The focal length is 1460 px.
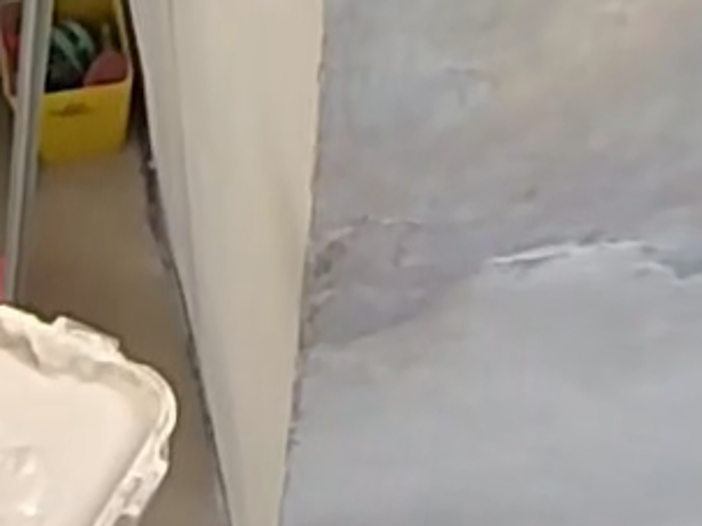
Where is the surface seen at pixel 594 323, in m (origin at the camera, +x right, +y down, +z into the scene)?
(0.123, 0.031, 0.762)

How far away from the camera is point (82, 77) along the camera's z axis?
1.672m

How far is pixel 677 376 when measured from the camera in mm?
859

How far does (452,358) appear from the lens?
29.52 inches

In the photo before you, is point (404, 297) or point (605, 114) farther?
point (404, 297)

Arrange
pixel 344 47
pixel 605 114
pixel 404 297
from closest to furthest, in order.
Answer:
pixel 344 47, pixel 605 114, pixel 404 297

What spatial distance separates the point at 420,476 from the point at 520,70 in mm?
449

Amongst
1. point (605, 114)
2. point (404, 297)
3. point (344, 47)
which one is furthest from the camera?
point (404, 297)

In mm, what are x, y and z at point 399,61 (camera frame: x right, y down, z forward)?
(16, -68, 498)

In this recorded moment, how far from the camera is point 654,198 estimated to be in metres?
0.649

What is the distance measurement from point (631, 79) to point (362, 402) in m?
0.281

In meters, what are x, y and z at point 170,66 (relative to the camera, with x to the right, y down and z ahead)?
(-0.217, -0.236, 1.747)

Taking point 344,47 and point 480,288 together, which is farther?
point 480,288

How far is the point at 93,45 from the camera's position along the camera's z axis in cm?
167.1

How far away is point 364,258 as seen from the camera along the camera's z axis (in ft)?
2.062

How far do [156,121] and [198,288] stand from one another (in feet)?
0.693

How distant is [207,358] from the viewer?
180.6cm

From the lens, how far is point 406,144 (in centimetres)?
54.5

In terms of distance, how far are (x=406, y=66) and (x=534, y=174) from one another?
0.121 meters

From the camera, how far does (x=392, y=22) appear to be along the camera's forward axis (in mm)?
478

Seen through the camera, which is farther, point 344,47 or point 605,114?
point 605,114

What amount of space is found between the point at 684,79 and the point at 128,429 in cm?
24.5

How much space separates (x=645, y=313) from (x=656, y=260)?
0.207 ft
